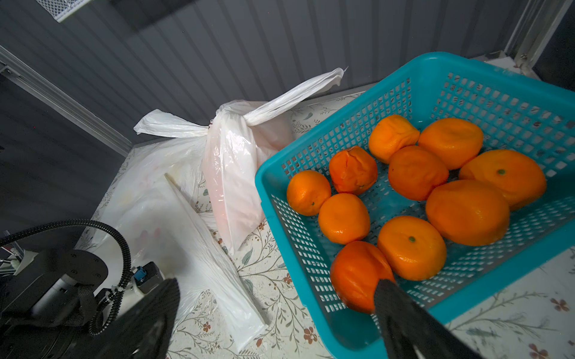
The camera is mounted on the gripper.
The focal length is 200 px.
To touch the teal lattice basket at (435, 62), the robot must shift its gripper 23.6 centimetres right, 9.6 centimetres up and 28.5 centimetres forward.
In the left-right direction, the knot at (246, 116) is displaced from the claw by 5.5 centimetres left.
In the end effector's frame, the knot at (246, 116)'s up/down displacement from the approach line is 2.3 centimetres up.
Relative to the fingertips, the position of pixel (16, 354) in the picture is lower.
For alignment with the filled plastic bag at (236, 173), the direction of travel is left.
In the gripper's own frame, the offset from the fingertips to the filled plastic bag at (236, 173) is 7.0 centimetres left, 5.1 centimetres down and 22.4 centimetres forward.
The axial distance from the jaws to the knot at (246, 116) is 26.9 centimetres.
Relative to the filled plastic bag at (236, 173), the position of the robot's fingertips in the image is lower.
